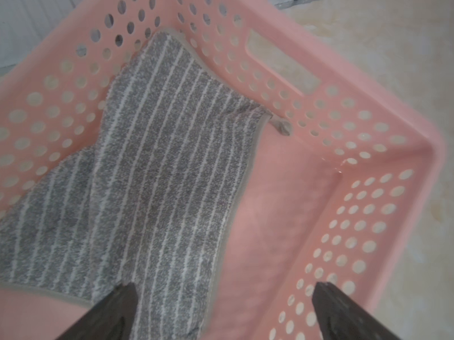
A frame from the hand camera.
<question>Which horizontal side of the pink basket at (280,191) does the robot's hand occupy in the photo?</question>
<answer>Left</answer>
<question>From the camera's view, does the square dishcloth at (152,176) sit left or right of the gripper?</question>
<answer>Left</answer>
